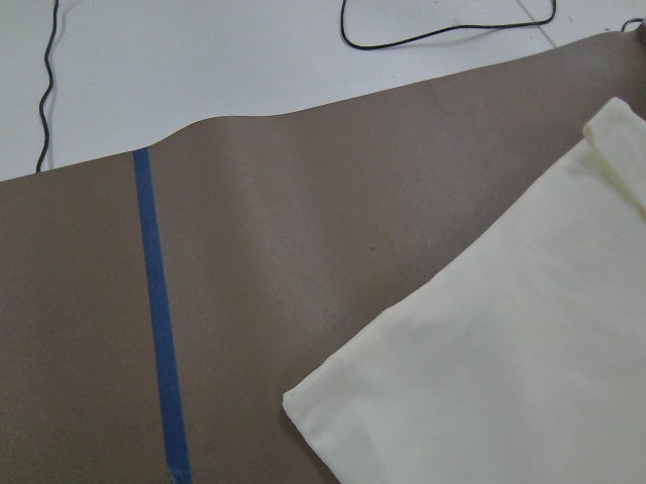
Q: Can you see whether the spot at <605, 468> or the spot at <447, 105> is farther from the camera? Reply in plain English.
A: the spot at <447, 105>
Q: For the log: distance between the spot at <447, 105> and the spot at <275, 280>? No need to be exact. Reply in plain English.
A: That's roughly 17cm.
Q: Between the spot at <287, 183> and the spot at <155, 313>, which is at greater depth? Reply in plain English.
A: The spot at <287, 183> is further away.
Q: Tell me if the spot at <275, 280> is nearer to the camera than 20cm. Yes or no?
A: no
Q: Estimate depth: the spot at <457, 245>. No need to be exact. Reply in plain English.
A: Approximately 27cm.
Q: Now find how far the spot at <155, 313> is from the spot at <214, 378>. No need to be exact. Reply in plain English.
A: Roughly 5cm.
Q: Give me the depth of the spot at <214, 378>. No need to be exact. Reply in plain English.
A: About 23cm.
